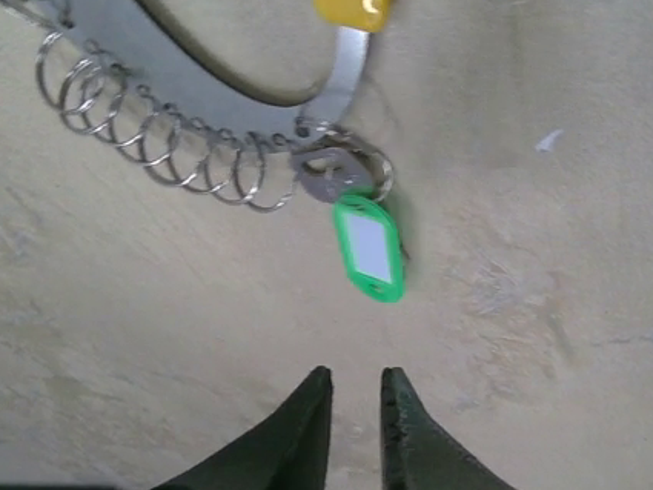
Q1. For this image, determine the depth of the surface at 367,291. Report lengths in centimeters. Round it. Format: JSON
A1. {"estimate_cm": 21}

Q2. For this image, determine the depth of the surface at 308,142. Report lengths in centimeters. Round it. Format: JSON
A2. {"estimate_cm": 17}

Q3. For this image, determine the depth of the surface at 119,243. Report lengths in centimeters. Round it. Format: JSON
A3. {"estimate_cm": 23}

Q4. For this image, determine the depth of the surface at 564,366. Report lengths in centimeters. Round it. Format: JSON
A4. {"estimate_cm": 22}

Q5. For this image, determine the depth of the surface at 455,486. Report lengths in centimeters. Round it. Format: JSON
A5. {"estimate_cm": 8}

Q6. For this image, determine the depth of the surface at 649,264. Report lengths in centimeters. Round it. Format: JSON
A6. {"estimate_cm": 17}

